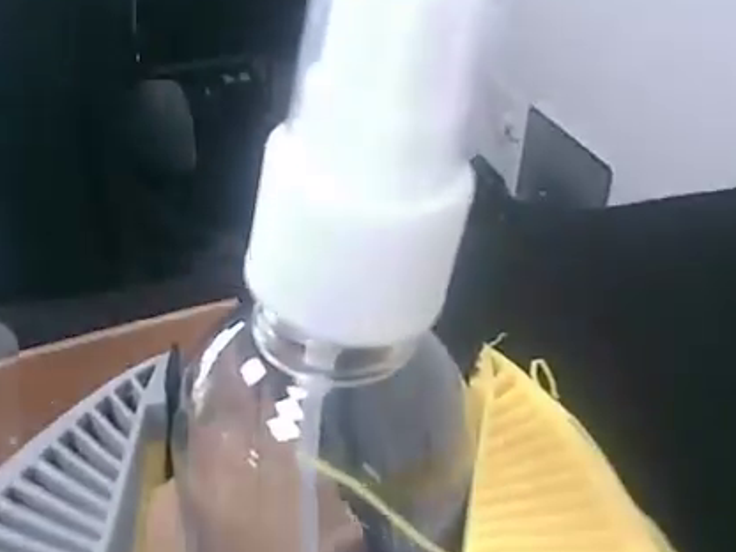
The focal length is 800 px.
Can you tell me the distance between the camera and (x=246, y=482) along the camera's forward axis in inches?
4.31

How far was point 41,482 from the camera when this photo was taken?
0.10 meters

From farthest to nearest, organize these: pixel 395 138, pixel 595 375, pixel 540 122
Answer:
pixel 540 122, pixel 595 375, pixel 395 138

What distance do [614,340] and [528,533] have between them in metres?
0.43

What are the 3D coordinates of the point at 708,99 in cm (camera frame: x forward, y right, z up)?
(112.0, 45.0, 23.5)

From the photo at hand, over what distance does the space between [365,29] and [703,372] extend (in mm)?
448

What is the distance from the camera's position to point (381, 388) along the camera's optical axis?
10.6 cm

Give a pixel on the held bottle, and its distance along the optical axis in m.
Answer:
[331, 453], 0.106 m

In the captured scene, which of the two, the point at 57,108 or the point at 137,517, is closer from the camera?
the point at 137,517

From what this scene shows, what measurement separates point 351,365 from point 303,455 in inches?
0.54

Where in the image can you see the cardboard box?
(22, 383)

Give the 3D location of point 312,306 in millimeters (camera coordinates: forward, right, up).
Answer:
(99, -7, -4)

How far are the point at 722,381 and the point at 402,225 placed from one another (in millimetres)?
432

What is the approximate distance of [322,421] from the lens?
0.346 feet

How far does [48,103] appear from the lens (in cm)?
65.2

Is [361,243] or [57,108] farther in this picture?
[57,108]

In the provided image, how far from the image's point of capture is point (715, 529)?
0.39 meters

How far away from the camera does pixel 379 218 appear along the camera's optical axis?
0.09 meters

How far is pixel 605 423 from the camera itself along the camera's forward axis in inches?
17.63
